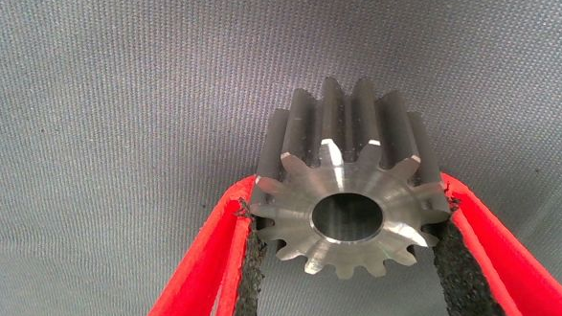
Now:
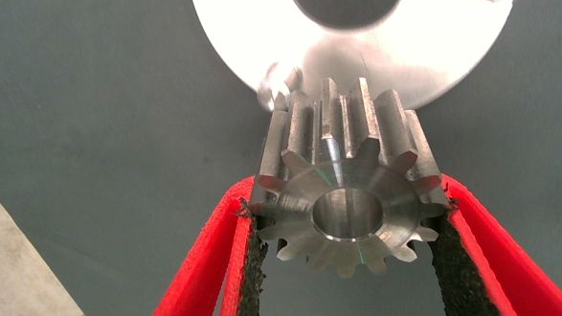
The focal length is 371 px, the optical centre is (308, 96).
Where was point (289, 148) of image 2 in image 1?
moved
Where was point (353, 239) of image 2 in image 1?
moved
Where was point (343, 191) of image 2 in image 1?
moved
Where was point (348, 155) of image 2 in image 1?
moved
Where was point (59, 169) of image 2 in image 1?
out of view
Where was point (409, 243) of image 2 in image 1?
on the gripper
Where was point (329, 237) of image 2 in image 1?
moved
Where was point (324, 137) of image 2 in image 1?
moved
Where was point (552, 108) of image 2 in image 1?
out of view
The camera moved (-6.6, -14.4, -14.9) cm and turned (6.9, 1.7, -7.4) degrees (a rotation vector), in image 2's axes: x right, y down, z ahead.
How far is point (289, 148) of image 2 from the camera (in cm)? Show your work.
In image 1: it moved, so can't triangulate
Estimated depth ≈ 7.5 cm
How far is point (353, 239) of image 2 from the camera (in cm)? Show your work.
In image 1: it moved, so can't triangulate
Estimated depth ≈ 8.2 cm
